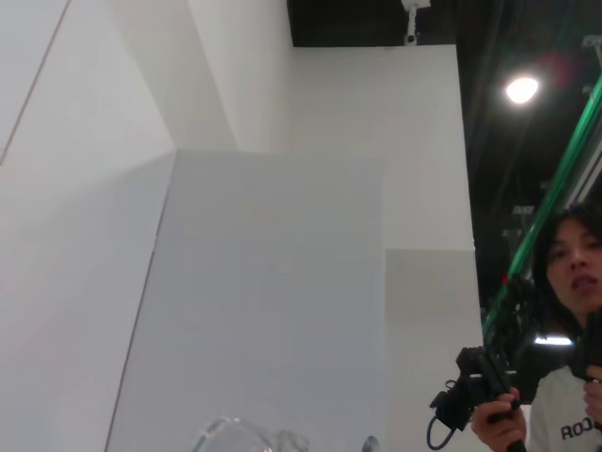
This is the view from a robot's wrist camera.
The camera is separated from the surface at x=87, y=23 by 75 cm.
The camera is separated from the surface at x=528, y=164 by 476 cm.
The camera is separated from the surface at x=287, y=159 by 104 cm.
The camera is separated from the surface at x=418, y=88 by 262 cm.
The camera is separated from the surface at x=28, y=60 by 62 cm.
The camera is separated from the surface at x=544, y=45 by 385 cm.
